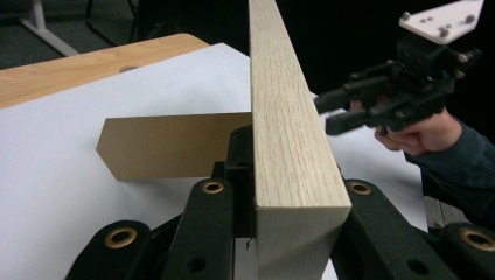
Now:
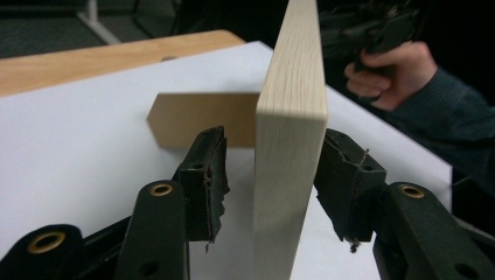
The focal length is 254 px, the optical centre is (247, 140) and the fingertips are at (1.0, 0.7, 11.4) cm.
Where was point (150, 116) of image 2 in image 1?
[99, 144]
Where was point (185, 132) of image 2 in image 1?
[144, 162]
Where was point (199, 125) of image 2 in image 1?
[159, 151]
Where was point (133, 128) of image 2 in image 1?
[82, 159]
